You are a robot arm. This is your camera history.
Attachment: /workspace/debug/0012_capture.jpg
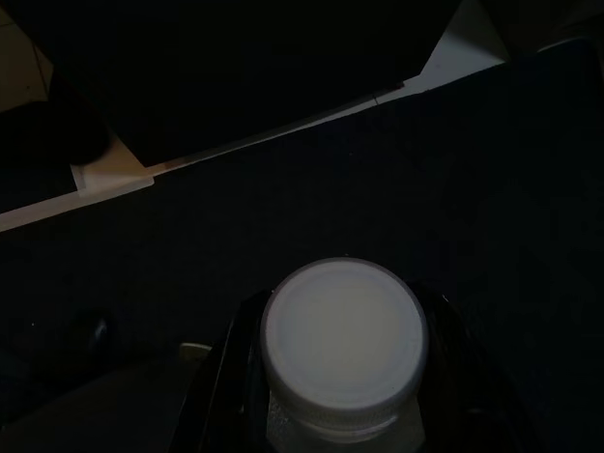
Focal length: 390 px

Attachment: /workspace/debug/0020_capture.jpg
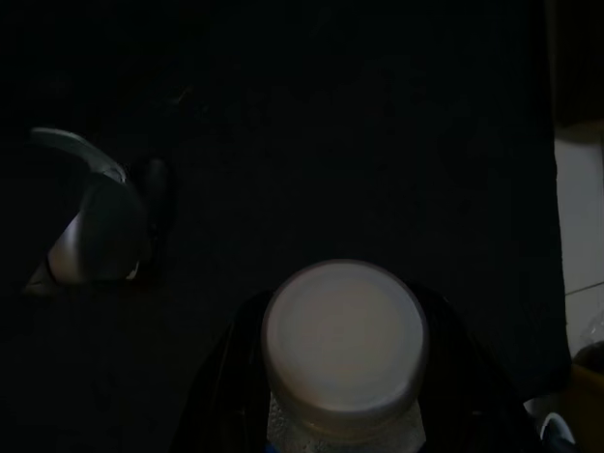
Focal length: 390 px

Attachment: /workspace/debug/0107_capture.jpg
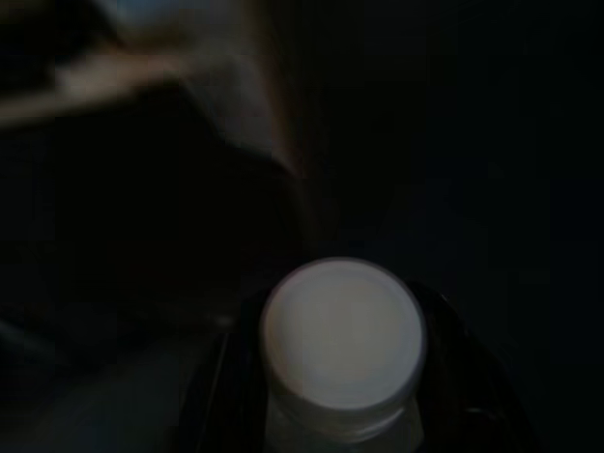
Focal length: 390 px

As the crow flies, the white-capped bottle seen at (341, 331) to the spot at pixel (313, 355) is 0.7 centimetres.
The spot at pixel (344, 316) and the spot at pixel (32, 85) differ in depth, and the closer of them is the spot at pixel (344, 316).
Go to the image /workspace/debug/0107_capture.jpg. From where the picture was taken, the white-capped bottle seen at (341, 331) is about 7.6 centimetres away.
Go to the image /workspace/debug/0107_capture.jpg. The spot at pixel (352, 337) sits 7.5 centimetres from the camera.
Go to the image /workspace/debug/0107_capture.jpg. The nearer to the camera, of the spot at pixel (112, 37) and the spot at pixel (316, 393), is the spot at pixel (316, 393).
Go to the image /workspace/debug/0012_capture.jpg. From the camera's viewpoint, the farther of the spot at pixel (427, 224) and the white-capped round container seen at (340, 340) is the spot at pixel (427, 224).
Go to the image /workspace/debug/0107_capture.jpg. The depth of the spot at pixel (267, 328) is 7.8 centimetres.
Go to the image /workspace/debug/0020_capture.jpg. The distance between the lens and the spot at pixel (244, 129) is 61.6 centimetres.
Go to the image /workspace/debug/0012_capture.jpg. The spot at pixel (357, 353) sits 7.4 centimetres from the camera.
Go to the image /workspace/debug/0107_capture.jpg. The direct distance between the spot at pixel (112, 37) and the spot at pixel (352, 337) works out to 85.6 centimetres.
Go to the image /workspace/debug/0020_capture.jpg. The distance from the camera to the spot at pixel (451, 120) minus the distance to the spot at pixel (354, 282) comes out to 61.8 centimetres.
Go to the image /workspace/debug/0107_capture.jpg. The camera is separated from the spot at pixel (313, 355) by 7.3 centimetres.
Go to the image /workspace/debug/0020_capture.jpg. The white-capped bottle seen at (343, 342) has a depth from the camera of 7.2 centimetres.
